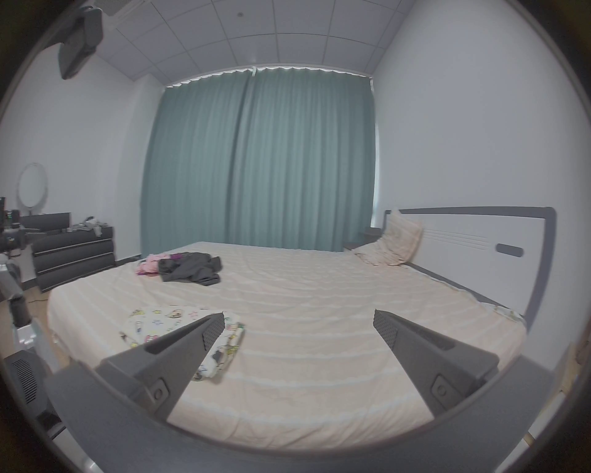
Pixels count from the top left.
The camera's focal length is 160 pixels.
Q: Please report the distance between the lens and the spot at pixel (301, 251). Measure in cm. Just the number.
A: 149
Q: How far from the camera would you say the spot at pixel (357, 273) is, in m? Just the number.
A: 0.92
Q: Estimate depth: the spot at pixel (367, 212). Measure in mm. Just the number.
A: 1848
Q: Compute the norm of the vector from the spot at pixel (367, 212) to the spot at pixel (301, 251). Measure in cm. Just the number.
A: 101
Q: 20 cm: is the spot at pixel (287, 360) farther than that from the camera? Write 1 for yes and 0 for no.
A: 1
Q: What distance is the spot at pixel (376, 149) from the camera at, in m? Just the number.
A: 1.72
